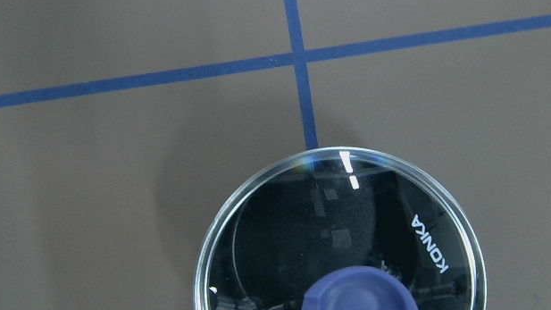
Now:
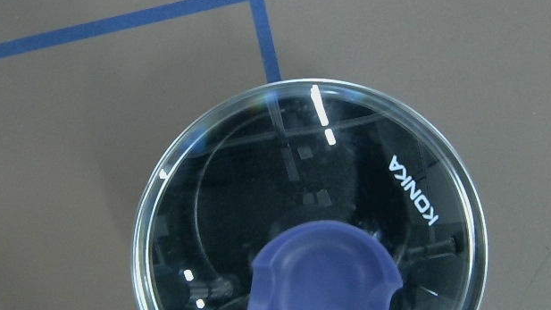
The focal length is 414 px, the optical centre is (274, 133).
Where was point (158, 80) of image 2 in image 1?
[211, 126]
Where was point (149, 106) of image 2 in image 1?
[201, 147]
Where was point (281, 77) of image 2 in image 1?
[316, 132]
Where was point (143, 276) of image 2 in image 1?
[201, 297]
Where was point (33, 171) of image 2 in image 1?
[95, 196]
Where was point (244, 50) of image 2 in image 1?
[286, 106]
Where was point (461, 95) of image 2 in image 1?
[468, 158]
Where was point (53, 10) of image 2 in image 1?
[126, 59]
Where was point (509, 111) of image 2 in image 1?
[509, 175]
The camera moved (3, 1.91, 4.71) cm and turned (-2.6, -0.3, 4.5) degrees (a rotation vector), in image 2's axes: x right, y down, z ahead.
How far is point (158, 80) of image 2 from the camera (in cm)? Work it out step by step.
Same point in image 1: (211, 126)
Lens distortion: small
Without the rotation = (211, 126) rotated by (2.6, 0.3, -4.5) degrees = (212, 112)
Parallax in x = 212 - 158 = 54 px
Pixels from centre = 212 - 274 = -62 px
Depth = (focal length × move right - pixels from centre × move ahead) / parallax = (414 × 3 - (-62) × 4.71) / 54 = (1242 - (-292.02)) / 54 = 1534.02 / 54 = 28.4 cm
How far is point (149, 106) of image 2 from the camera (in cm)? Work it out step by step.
Same point in image 1: (201, 147)
Lens distortion: small
Without the rotation = (201, 147) rotated by (2.6, 0.3, -4.5) degrees = (204, 134)
Parallax in x = 204 - 149 = 55 px
Pixels from centre = 204 - 274 = -70 px
Depth = (focal length × move right - pixels from centre × move ahead) / parallax = (414 × 3 - (-70) × 4.71) / 55 = (1242 - (-329.7)) / 55 = 1571.7 / 55 = 28.6 cm
